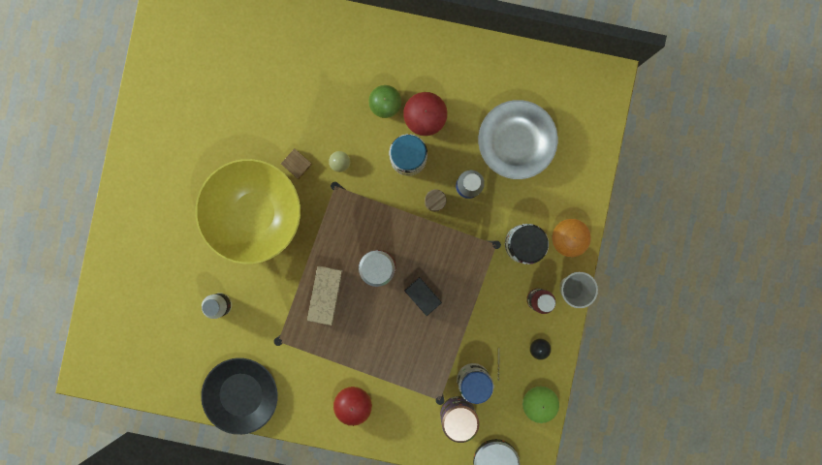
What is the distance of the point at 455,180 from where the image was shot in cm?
201.8

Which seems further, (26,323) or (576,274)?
(26,323)

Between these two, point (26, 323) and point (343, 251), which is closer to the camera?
point (343, 251)

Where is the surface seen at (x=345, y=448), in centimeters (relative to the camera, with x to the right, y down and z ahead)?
(-12.3, 40.5, 201.3)

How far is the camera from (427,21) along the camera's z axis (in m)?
2.021

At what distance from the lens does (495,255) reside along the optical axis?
2.016 metres

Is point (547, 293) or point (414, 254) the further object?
point (547, 293)

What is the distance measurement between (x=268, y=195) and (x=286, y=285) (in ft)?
0.565

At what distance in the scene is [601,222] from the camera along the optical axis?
6.618 ft

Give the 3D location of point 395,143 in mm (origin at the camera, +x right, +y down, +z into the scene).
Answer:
(-28, -156, 1890)

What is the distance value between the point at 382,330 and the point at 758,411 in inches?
55.64

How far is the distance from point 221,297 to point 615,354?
1.180m

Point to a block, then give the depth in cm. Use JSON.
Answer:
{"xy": [423, 296], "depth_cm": 167.5}

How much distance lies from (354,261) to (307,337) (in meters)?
0.142

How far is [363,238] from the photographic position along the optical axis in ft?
5.593

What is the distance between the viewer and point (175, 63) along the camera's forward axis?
2.020 meters

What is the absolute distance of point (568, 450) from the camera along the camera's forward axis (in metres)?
2.725

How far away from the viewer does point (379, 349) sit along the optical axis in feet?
5.588

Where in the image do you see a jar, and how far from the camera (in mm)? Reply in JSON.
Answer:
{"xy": [475, 384], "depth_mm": 1894}
